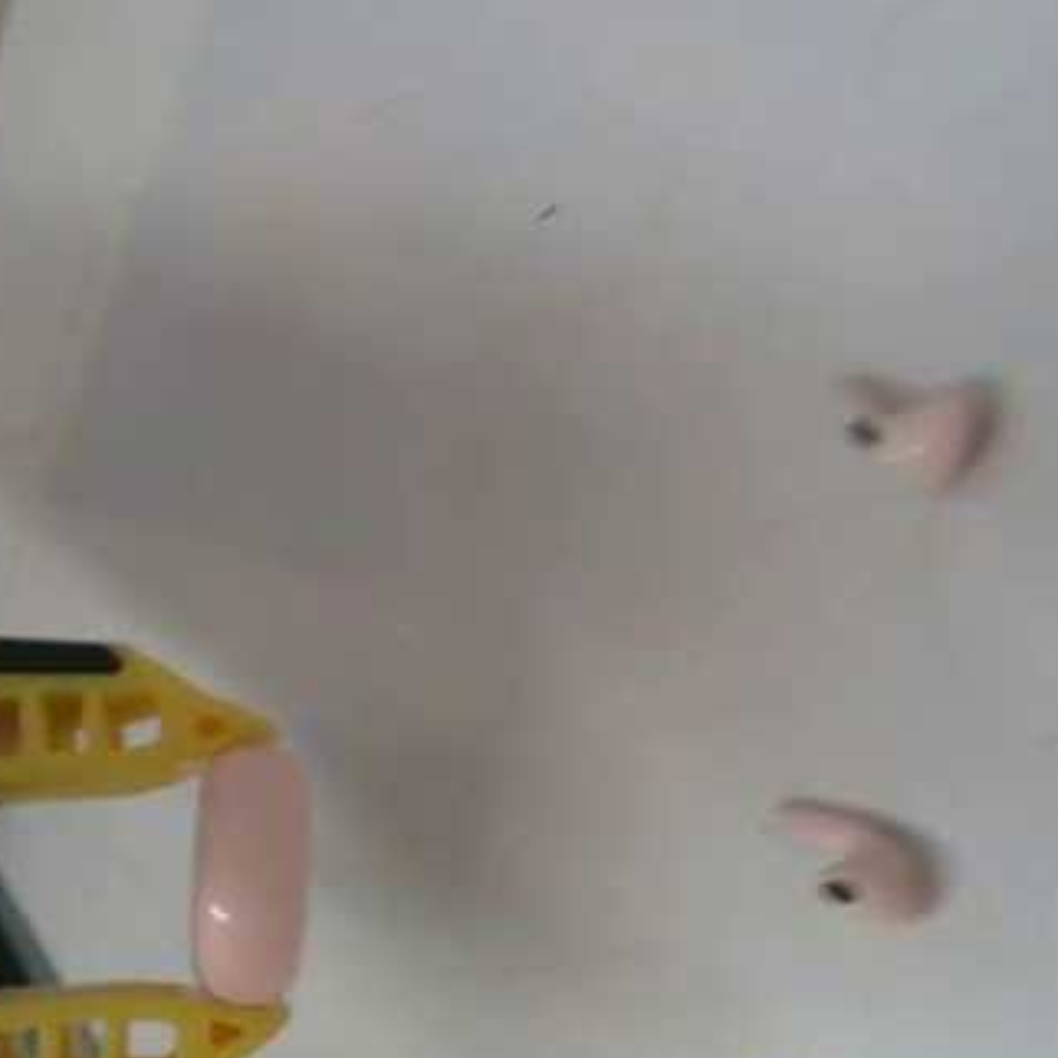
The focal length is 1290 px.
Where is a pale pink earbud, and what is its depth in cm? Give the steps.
Position in the image: (872, 875)
Opposite edges: (771, 827), (936, 893)
Size in the image = sqrt((936 - 771)^2 + (893 - 827)^2) = 178 px
Real size ≈ 3.1 cm
Distance from the camera = focal length * real size / size in the image = 1290 * 3.1 / 178 = 22.5 cm
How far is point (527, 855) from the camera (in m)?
0.281
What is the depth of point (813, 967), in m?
0.224
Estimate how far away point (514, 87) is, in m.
0.323
